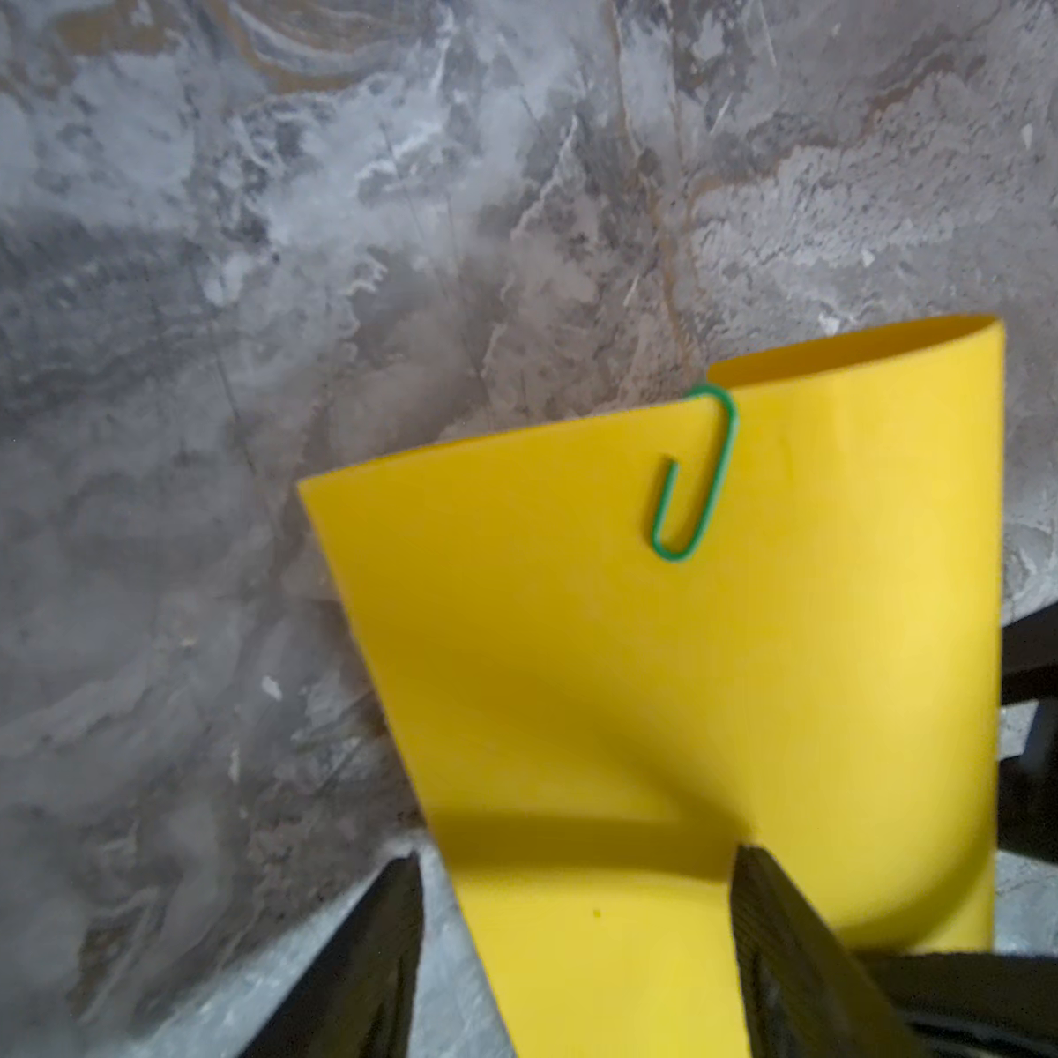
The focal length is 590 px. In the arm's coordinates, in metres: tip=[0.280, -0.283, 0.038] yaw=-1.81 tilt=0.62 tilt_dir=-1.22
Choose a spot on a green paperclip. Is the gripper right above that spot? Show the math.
Green paperclip: pixel (702, 523)
Spot straight below the gripper: (566, 861)
Gap right in the image: about 0.010 m
Gap up in the image: about 0.054 m
Image right, in the arm's axes = (cos(yaw), sin(yaw)) = (cos(-1.81), sin(-1.81)) = (-0.237, -0.972)
Image up, in the arm's axes = (-sin(yaw), cos(yaw)) = (0.972, -0.237)
Move = gap right * image right + gap up * image up = 0.010 * (-0.237, -0.972) + 0.054 * (0.972, -0.237) = (0.050, -0.023) m
New position = tip + move = (0.280, -0.283) + (0.050, -0.023) = (0.330, -0.306) m
Distance to move = sqrt(0.050^2 + (-0.023)^2) = 0.055 m
Lined up (within 0.02 m)? 0.055 >= 0.02, so no
